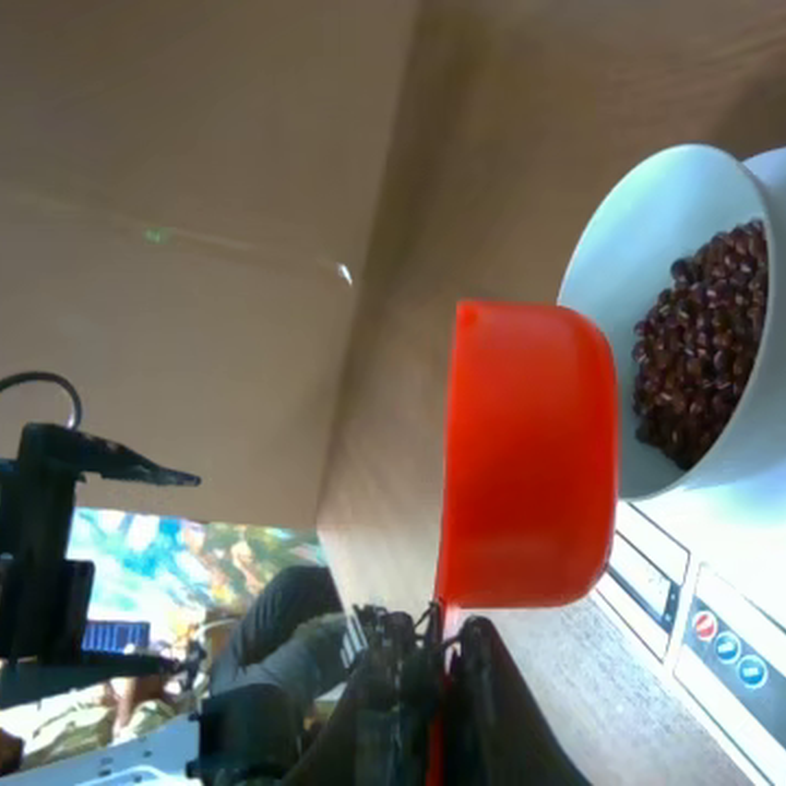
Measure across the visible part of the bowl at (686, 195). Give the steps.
Actual size ≈ 11.2 cm
Edges: (657, 154), (759, 470)
Size in pixels = sqrt((759 - 657)^2 + (470 - 154)^2) = 332 px
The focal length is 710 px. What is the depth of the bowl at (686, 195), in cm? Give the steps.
Distance from the camera = focal length * actual size / size in pixels = 710 * 11.2 / 332 = 24.0 cm
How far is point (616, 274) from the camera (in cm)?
28.8
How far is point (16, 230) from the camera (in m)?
0.901
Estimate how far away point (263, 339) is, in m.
1.027
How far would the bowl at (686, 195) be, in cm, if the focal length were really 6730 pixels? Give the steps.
Distance from the camera = focal length * actual size / size in pixels = 6730 * 11.2 / 332 = 227.0 cm
